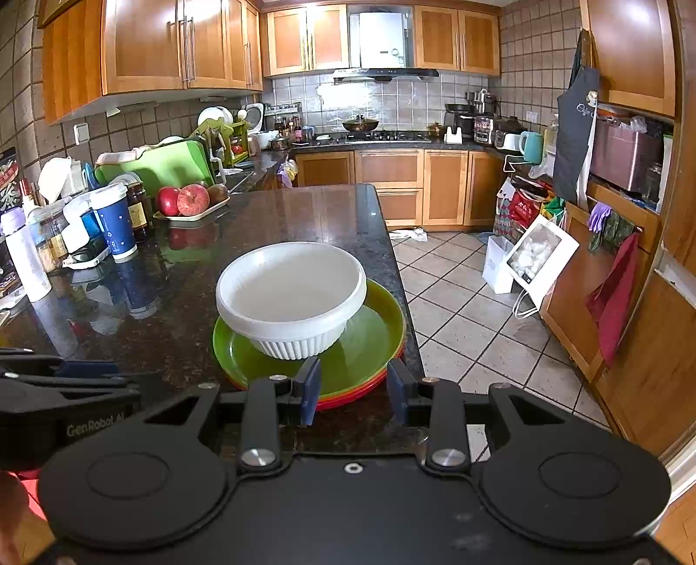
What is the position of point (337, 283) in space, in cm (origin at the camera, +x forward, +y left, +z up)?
(32.0, 1.9, 0.1)

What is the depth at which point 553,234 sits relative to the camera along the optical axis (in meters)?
1.42

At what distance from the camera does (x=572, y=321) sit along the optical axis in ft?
4.87

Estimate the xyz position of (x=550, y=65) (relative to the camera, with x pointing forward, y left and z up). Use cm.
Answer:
(165.3, -143.1, 162.8)

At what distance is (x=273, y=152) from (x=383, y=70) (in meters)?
1.23

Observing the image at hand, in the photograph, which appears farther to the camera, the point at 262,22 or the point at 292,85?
the point at 292,85

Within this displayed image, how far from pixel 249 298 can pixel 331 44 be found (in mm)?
3001

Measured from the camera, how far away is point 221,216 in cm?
71.3

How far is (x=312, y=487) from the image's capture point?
0.159ft

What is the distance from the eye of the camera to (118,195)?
509 millimetres

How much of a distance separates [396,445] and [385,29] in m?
3.21

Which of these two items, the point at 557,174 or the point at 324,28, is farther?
the point at 324,28

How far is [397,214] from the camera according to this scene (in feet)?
9.84

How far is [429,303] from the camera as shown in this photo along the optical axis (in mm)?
2136

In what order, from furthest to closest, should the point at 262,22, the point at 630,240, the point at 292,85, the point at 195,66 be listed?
the point at 292,85 > the point at 262,22 > the point at 195,66 > the point at 630,240

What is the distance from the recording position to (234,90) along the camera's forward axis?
1.94 metres

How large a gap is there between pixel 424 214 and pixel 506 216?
2.692 ft

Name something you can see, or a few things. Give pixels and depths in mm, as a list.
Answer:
- bowl (292, 291): 337 mm
- green plate (366, 343): 325 mm
